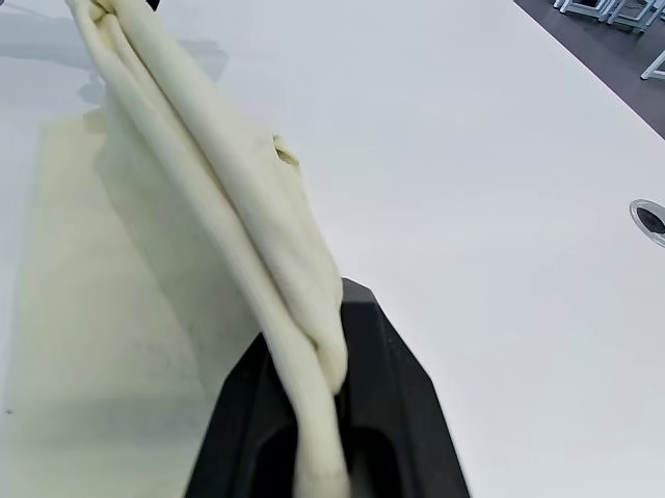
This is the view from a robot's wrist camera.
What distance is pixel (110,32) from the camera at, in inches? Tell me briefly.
Looking through the camera, pixel (110,32) is about 3.6 in away.
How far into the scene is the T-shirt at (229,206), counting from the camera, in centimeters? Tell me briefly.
From the viewpoint of this photo, the T-shirt at (229,206) is 6.9 cm away.
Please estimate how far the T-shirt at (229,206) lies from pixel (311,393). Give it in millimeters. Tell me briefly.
The 3D distance between the T-shirt at (229,206) and pixel (311,393) comes to 42 mm.
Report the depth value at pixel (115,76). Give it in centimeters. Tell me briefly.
In camera coordinates, pixel (115,76) has a depth of 8.4 cm.
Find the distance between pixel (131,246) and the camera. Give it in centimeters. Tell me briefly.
The depth of pixel (131,246) is 15.1 cm.
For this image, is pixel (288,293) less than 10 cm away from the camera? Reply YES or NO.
YES
